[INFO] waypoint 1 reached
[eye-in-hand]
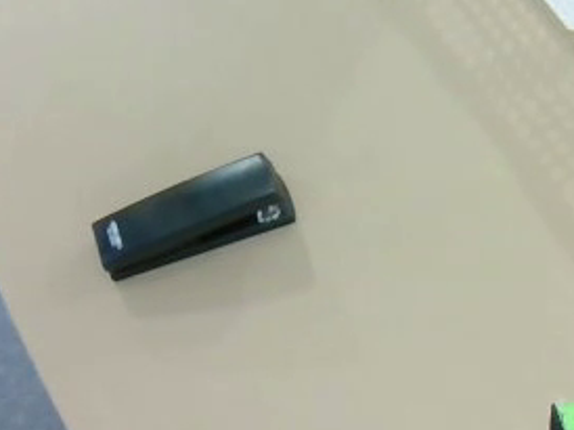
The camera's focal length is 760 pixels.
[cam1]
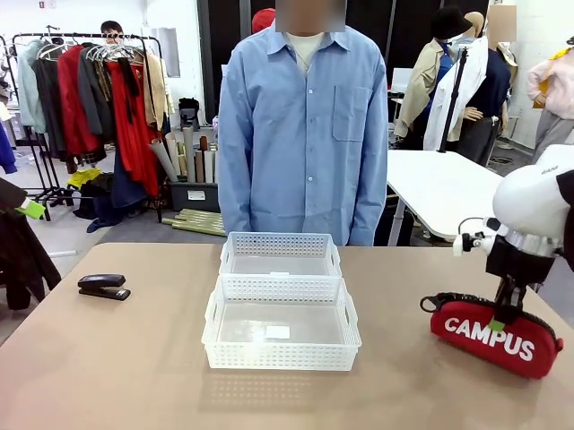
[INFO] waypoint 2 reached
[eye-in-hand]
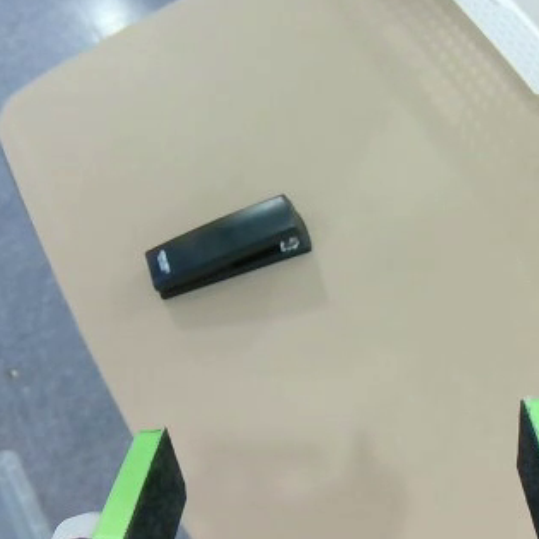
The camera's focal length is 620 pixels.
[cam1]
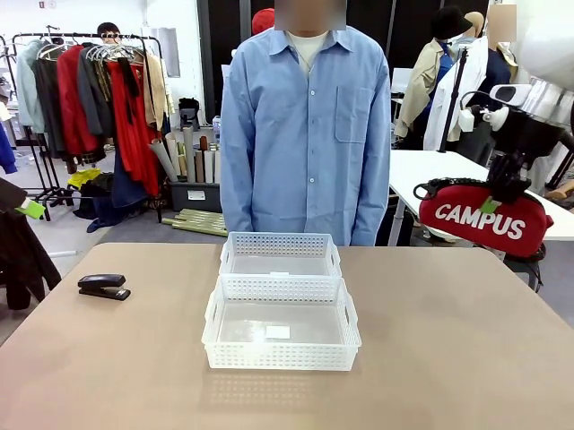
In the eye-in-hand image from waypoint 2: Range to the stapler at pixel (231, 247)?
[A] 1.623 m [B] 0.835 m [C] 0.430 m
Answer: C
